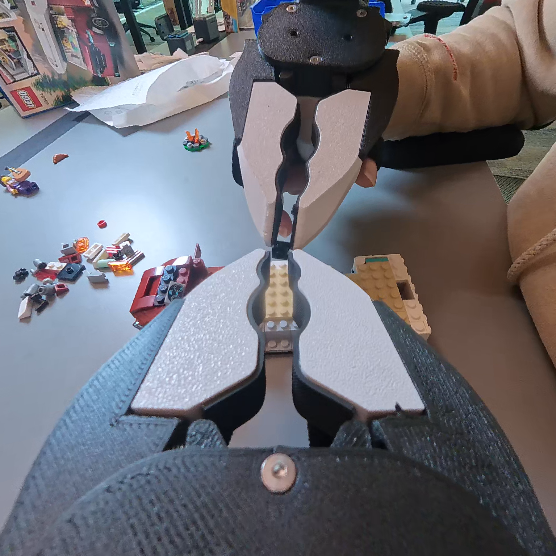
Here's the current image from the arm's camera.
What's the camera depth reading for point (122, 40), in inches? Answer in JSON.
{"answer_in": 20.3}
checking depth order, point (393, 67) or point (476, 199) nearer the camera? Answer in JSON.
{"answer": "point (393, 67)"}
As seen in the photo, which lies farther from the camera: point (357, 137) or point (235, 20)? Answer in JSON.
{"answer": "point (235, 20)"}
Measured from the camera, is point (246, 9) farther than point (282, 233)? Answer in JSON.
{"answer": true}
Between point (235, 20) and point (357, 137), what's the distance, in inches? Answer in JSON.
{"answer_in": 44.1}
